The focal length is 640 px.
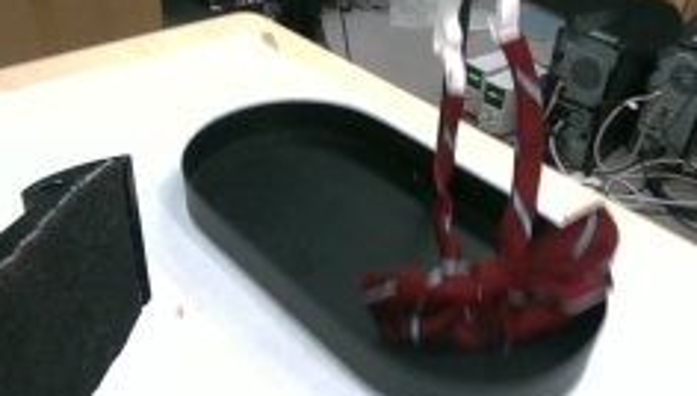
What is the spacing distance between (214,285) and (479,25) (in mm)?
2269

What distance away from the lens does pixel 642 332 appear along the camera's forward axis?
36.4 cm

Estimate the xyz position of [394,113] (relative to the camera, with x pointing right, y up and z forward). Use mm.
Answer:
(42, 77, 578)

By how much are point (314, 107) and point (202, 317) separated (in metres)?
0.20

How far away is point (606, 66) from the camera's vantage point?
1.48 metres

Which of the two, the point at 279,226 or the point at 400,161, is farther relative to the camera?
the point at 400,161

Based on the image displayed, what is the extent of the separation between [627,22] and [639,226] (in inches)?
9.00

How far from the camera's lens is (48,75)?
59.9 cm

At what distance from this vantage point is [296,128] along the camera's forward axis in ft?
1.65

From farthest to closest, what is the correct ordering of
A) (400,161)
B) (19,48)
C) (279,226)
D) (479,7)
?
(479,7), (19,48), (400,161), (279,226)

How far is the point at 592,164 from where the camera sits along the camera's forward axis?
1.64m

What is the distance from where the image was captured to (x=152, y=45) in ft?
2.19

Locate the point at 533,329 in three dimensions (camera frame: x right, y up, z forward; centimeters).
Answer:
(9.7, -6.9, 33.7)

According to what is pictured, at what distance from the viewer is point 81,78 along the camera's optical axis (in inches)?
22.52

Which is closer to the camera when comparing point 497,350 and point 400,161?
point 497,350

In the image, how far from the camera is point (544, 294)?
1.046 ft

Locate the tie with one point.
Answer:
[491,288]

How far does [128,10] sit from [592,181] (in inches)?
56.47

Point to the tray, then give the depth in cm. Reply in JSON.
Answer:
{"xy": [255, 199], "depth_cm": 43.7}
